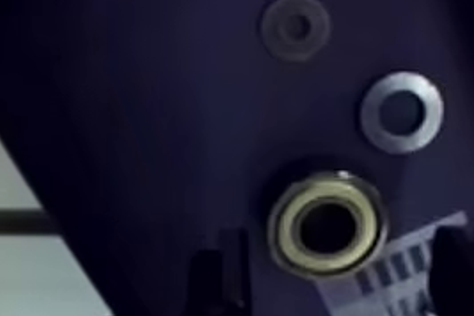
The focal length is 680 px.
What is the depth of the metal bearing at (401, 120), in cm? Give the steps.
True size ≈ 2.3 cm
Edge pixels: (401, 71), (401, 153)
Size in pixels = 153 − 71 = 82 px
Distance from the camera = focal length × true size / size in pixels = 680 × 2.3 / 82 = 19.1 cm
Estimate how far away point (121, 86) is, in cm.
17.8
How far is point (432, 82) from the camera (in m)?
0.179
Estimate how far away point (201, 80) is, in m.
0.178
